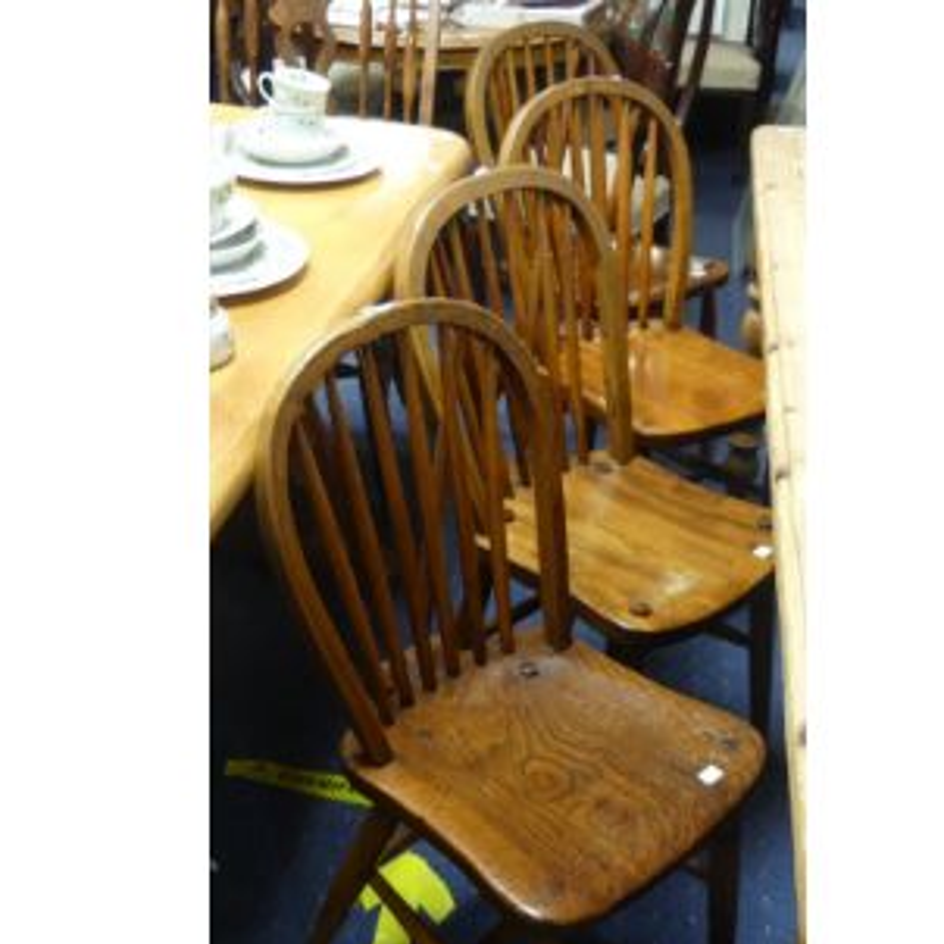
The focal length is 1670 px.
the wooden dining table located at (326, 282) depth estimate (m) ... 1.9
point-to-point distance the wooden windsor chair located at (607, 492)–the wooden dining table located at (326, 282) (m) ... 0.4
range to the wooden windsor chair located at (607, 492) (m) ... 2.1
